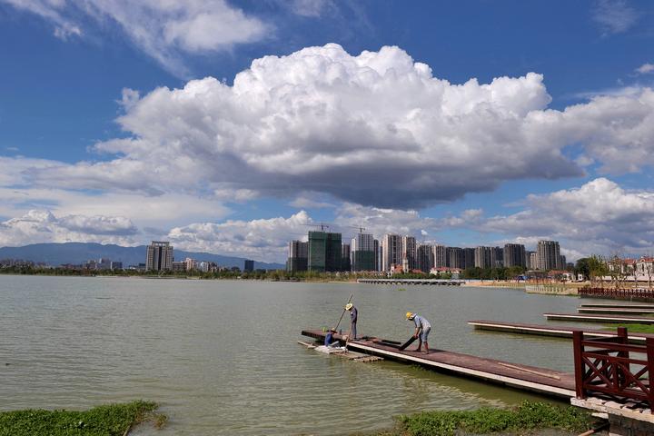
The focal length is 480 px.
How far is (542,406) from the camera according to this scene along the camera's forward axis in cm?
1474

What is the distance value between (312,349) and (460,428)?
16.1 m

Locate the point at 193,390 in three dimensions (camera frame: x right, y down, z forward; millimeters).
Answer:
(-5223, 6756, 18969)

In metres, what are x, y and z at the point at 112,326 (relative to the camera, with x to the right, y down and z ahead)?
(-17.43, 8.81, 39.22)

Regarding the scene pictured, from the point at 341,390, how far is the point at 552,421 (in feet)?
25.9

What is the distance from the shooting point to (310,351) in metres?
27.9

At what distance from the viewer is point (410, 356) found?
22984 mm

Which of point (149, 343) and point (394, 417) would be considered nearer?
point (394, 417)

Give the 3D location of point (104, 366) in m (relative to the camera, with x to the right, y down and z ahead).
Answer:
(-10.74, 7.15, 23.28)

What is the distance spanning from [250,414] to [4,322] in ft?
114

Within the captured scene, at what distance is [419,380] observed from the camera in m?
20.6

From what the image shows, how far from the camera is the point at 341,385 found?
19.7 m

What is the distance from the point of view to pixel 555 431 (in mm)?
13016

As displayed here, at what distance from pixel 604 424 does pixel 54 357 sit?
24852mm

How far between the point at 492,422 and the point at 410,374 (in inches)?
327

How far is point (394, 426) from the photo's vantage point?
14031mm

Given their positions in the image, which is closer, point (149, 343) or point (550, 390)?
point (550, 390)

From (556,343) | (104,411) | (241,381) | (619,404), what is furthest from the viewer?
(556,343)

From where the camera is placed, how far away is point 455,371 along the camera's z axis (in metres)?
20.4

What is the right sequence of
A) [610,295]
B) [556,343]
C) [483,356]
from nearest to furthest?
[483,356] → [556,343] → [610,295]

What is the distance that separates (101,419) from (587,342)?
1382 cm

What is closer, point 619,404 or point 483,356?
point 619,404

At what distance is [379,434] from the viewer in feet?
42.6
